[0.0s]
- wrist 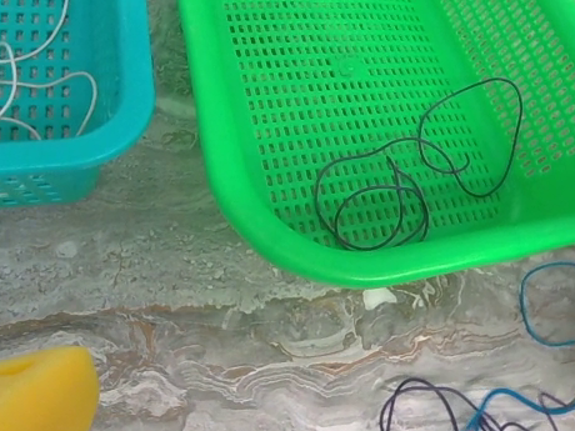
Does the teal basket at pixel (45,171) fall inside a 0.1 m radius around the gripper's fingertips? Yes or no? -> no
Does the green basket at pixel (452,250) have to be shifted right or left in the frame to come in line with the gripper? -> left
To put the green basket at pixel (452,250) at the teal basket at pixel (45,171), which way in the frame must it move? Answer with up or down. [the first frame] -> up
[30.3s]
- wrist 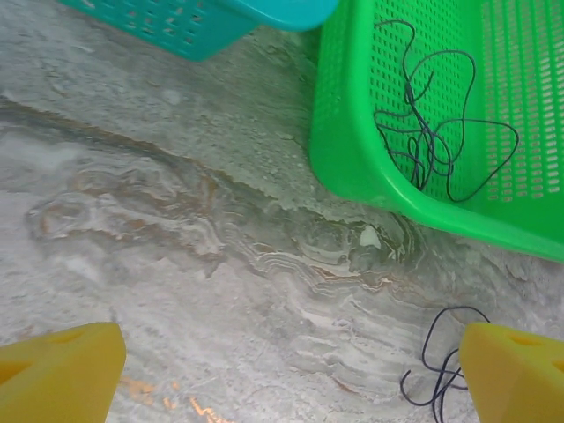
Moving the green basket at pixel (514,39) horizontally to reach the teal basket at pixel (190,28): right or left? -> left
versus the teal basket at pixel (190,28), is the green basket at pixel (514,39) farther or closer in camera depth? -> farther
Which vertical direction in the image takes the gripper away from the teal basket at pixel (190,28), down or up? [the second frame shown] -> down
